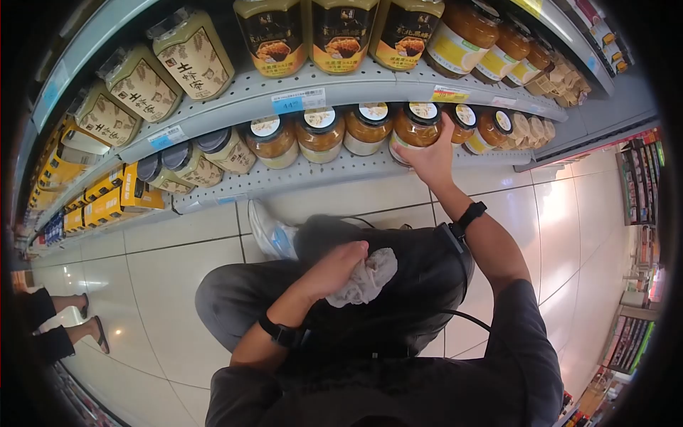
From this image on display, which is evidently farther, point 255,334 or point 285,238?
point 285,238

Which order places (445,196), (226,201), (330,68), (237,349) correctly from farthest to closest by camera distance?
1. (226,201)
2. (445,196)
3. (237,349)
4. (330,68)

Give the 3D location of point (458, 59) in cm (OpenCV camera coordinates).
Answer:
(18.2, -24.0, 23.4)

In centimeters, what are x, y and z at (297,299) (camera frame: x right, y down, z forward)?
(-6.8, 13.7, 33.5)

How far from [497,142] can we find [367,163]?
0.348 meters

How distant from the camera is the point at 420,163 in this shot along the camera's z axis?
1.281 ft

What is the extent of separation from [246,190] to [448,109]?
19.53 inches

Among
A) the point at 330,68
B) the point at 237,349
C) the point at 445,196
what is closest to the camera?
the point at 330,68

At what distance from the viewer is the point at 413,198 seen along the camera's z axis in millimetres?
691

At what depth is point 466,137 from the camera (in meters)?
0.413

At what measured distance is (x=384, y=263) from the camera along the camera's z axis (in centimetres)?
35.3

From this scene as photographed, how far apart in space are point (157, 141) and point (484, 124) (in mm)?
698

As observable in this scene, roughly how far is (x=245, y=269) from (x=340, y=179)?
11.81 inches

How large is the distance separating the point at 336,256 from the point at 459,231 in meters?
0.229

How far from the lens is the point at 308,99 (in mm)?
293

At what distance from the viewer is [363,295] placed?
34.0cm

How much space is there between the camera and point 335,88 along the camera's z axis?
28.3 centimetres

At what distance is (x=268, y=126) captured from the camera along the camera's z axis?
34.2 centimetres

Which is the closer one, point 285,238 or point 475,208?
point 475,208

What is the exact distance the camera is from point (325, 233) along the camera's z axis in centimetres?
54.0

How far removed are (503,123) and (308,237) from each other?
569mm

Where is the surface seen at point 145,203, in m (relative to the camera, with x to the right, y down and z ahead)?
(-0.478, -0.029, 0.378)
